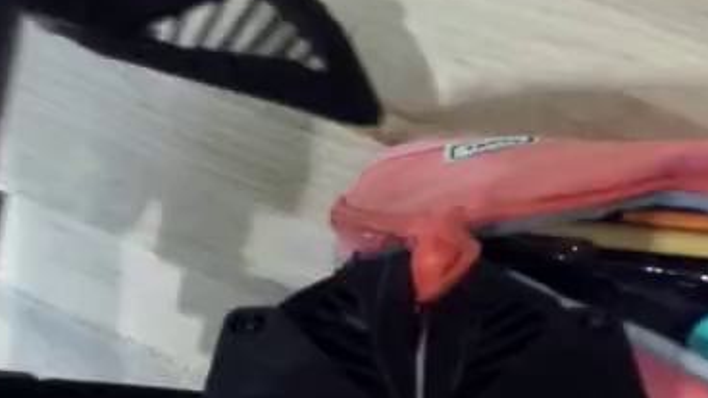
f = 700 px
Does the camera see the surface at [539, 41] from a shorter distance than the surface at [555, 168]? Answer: no
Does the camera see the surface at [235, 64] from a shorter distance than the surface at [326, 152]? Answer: yes
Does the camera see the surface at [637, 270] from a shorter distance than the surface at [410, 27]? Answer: yes
